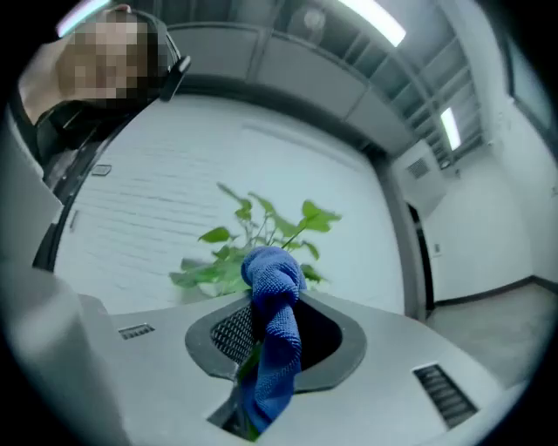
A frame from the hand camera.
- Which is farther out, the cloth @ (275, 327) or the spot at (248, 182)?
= spot at (248, 182)
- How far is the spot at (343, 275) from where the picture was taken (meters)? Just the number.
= 1.023
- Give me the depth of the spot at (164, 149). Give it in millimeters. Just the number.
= 834
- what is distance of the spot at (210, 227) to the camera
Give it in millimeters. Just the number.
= 793
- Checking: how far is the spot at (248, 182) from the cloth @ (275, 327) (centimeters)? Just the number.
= 103.9
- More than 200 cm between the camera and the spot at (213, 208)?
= nope
